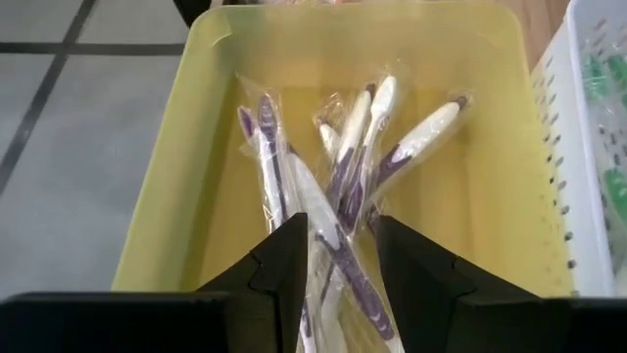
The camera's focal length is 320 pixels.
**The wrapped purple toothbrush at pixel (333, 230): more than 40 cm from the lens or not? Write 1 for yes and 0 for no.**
0

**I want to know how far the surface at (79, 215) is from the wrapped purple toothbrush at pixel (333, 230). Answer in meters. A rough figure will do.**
1.33

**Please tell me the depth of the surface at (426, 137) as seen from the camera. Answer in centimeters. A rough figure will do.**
20

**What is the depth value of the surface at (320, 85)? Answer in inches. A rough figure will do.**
9

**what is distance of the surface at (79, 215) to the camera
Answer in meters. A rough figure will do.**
1.16

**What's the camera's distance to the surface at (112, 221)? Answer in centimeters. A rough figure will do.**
113

